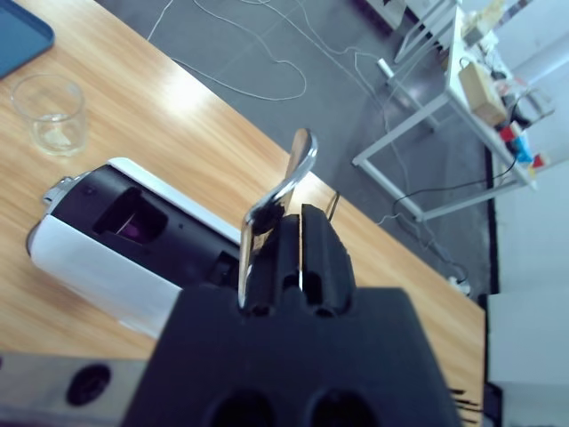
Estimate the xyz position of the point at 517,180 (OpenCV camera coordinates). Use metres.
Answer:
(1.318, -0.269, 1.521)

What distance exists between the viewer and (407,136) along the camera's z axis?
2.467 metres

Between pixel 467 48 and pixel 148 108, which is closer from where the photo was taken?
pixel 148 108

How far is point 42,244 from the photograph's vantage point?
16.2 cm

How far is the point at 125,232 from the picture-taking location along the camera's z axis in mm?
194

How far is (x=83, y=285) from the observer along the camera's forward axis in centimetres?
18.1

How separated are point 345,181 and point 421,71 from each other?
7.670 ft

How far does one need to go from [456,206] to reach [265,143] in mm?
1753

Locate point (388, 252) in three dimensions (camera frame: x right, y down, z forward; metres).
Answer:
(0.233, 0.063, 0.635)

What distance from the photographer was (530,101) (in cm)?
143.7

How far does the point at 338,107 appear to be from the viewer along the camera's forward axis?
6.696ft

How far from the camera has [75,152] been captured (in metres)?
0.363

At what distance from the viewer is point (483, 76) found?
132.3 centimetres

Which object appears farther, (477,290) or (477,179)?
(477,179)

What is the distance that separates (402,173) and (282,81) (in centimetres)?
120.3

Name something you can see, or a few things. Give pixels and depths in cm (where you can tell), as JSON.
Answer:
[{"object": "shiny silver lever", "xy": [283, 190]}, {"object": "purple capsule", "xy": [132, 229], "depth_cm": 19.7}]

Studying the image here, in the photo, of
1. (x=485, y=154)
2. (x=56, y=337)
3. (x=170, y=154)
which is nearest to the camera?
(x=56, y=337)

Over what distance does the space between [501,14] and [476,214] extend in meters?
1.714
